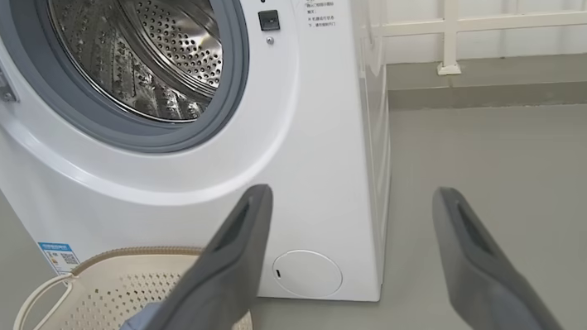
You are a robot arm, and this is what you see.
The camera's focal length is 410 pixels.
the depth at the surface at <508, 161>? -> about 89.2 cm
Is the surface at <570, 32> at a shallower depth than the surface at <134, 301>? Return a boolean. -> false
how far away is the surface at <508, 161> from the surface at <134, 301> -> about 79.4 cm
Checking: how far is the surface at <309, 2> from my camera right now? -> about 39.2 cm
